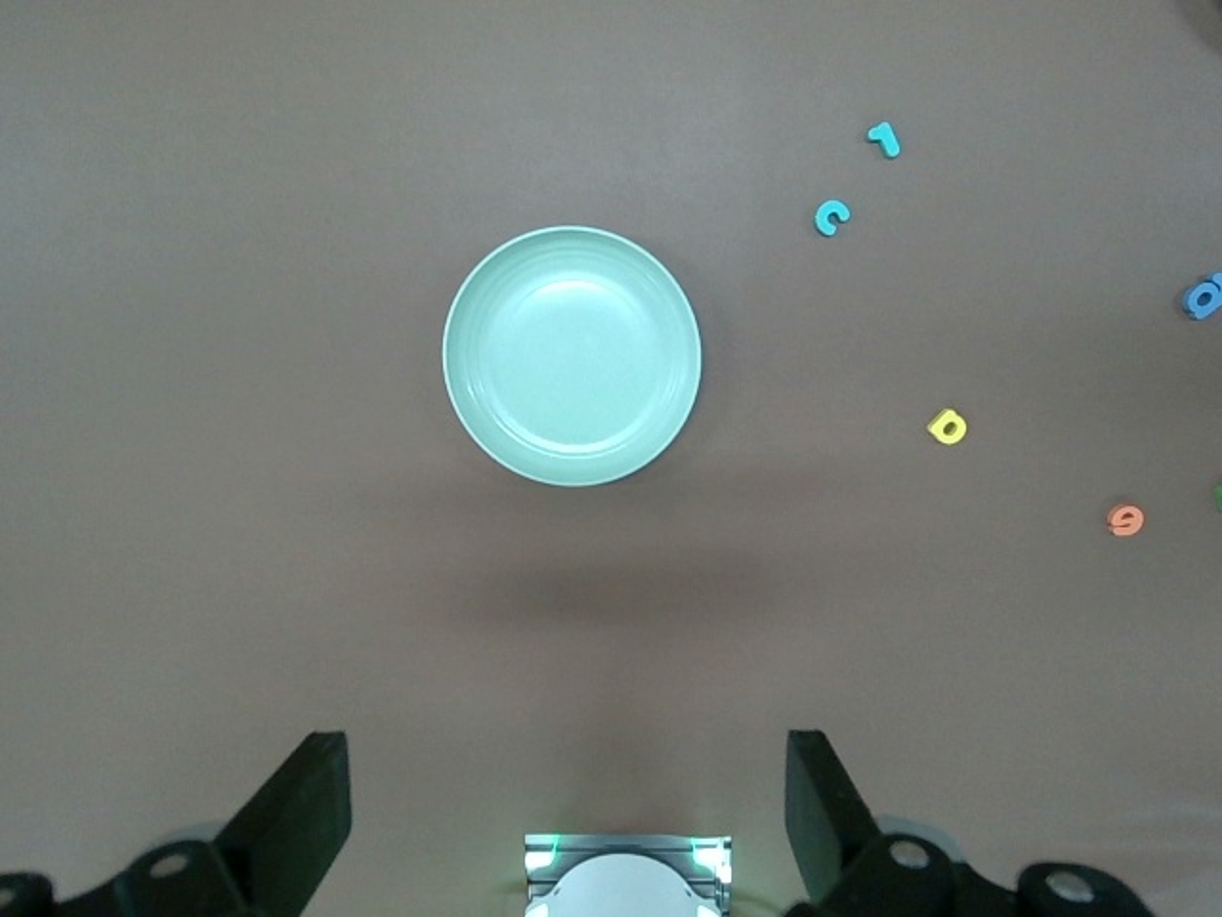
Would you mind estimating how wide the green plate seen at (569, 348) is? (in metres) It's about 0.196 metres across.
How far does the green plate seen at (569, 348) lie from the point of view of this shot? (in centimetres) It's roughly 58.1 centimetres from the lens.
